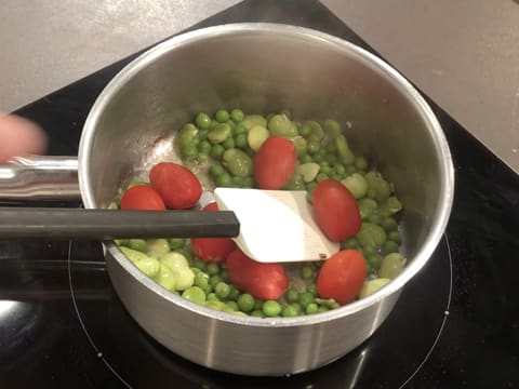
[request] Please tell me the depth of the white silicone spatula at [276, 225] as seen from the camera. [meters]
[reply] 0.54 meters
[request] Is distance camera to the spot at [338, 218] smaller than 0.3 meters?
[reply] no
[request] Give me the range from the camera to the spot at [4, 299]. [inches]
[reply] 21 inches
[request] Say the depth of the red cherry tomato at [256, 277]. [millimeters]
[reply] 529 millimeters
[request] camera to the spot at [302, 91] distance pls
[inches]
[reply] 24 inches
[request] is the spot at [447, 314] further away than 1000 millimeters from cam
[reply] no
